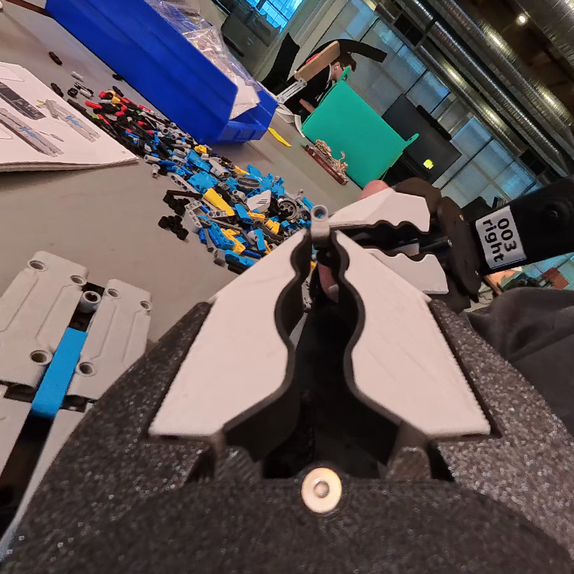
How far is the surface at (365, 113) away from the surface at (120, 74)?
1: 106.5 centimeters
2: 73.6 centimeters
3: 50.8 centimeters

1

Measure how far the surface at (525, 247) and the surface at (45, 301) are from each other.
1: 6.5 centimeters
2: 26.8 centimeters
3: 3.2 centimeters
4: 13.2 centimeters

2

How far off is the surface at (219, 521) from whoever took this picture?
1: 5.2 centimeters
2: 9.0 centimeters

1

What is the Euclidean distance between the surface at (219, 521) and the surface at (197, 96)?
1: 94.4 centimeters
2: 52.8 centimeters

2

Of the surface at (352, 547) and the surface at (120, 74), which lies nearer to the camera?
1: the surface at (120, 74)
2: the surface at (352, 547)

2

